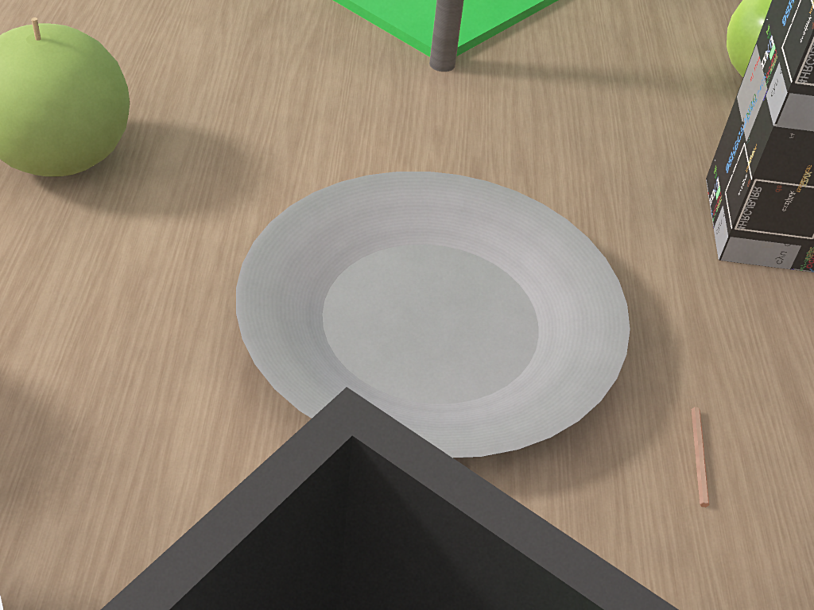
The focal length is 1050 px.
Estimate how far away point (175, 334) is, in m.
0.447
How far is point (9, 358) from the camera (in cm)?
43.0
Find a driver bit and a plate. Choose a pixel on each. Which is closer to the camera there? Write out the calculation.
Driver bit: at (699, 457), depth ≈ 42.0 cm
Plate: at (435, 309), depth ≈ 46.4 cm
Comparison: 42.0 < 46.4
Closer: driver bit
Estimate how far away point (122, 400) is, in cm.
42.0
